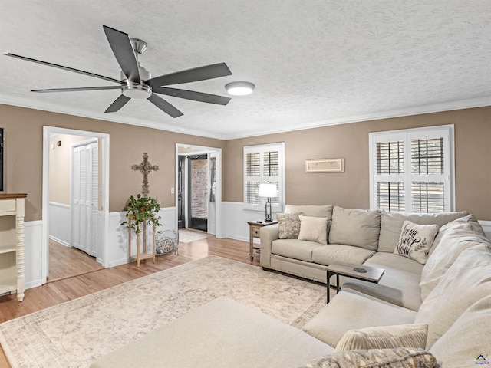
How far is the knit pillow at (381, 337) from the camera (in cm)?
102.4
